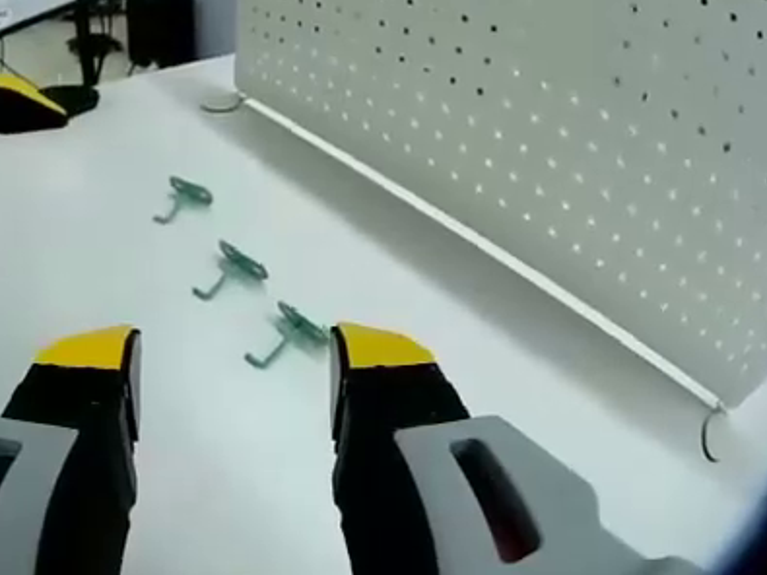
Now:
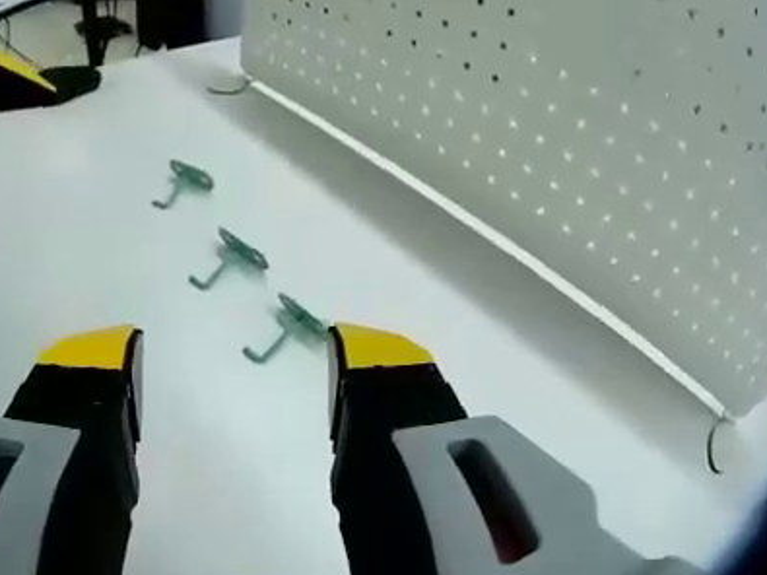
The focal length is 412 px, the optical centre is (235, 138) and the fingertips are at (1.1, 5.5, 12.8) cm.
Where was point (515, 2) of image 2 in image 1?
[498, 19]
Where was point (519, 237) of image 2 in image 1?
[507, 243]
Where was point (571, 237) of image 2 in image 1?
[557, 241]
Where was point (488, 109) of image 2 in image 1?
[474, 121]
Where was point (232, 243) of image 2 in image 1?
[232, 255]
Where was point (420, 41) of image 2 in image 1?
[408, 57]
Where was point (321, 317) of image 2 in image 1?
[319, 324]
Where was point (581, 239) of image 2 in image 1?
[567, 242]
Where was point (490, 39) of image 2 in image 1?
[474, 55]
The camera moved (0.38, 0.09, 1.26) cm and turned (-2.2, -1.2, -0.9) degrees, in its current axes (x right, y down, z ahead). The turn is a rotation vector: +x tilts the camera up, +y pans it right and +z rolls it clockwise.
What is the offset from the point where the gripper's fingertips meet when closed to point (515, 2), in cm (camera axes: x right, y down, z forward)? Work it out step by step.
In image 1: (498, 19)
Lens distortion: too large to triangulate
Depth ≈ 22.3 cm
Right of the camera ≈ 19.2 cm
Down from the camera ≈ -9.3 cm
Offset = (right, down, depth) - fingertips = (19.2, -9.3, 22.3) - (1.1, 5.5, 12.8) = (18.1, -14.8, 9.5) cm
Between the fingers? no
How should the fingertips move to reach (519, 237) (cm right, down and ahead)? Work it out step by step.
In image 1: (507, 243)
Lens distortion: too large to triangulate
Depth ≈ 26.6 cm
Right of the camera ≈ 22.8 cm
Down from the camera ≈ 8.0 cm
Offset = (right, down, depth) - fingertips = (22.8, 8.0, 26.6) - (1.1, 5.5, 12.8) = (21.7, 2.5, 13.8) cm
Between the fingers? no
